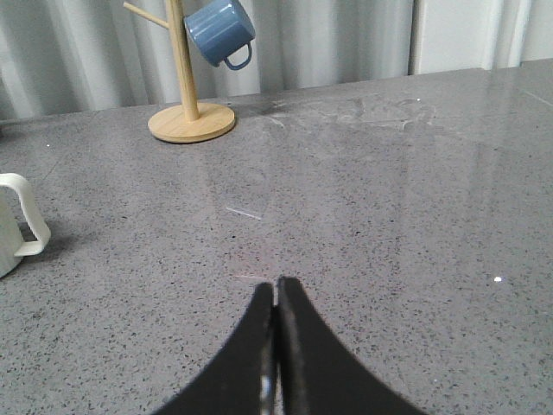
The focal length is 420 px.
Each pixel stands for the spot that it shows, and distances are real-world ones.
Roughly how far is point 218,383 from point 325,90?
0.70 metres

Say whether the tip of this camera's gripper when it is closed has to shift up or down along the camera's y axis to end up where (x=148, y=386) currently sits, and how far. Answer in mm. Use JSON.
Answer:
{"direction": "down", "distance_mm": 86}

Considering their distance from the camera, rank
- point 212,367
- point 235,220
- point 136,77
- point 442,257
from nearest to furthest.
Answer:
point 212,367
point 442,257
point 235,220
point 136,77

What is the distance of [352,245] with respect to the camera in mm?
370

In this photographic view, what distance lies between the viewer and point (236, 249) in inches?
14.90

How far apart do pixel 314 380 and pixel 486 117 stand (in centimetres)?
59.9

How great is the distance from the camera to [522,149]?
495 millimetres

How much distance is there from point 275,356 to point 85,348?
268 mm

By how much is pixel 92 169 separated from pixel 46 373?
309 millimetres

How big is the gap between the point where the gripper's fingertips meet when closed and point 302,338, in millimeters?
34

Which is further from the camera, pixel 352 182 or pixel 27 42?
pixel 27 42

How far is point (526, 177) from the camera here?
0.44 metres

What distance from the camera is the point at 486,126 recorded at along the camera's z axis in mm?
556

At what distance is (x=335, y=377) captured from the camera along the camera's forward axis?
0.07m

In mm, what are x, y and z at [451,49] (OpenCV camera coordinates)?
(308, -256, 744)

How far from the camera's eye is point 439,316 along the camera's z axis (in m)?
0.30

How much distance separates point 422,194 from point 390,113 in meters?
0.22

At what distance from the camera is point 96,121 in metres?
0.69

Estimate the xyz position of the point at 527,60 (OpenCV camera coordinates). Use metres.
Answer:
(0.452, -0.245, 0.766)

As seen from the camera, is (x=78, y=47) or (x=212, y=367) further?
(x=78, y=47)

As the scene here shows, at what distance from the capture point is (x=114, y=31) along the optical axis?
2.261 feet

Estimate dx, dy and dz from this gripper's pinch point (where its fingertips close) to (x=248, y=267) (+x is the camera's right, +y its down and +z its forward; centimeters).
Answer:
(-2.4, 2.7, 24.0)

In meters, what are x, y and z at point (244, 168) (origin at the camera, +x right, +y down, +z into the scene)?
(-0.035, -0.035, 0.510)

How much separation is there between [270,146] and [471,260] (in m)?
0.29

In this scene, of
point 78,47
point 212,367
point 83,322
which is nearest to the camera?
point 212,367

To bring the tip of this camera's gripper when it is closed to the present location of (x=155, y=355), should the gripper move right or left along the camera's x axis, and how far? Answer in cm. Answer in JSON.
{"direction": "left", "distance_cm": 8.3}

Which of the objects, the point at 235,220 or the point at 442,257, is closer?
the point at 442,257
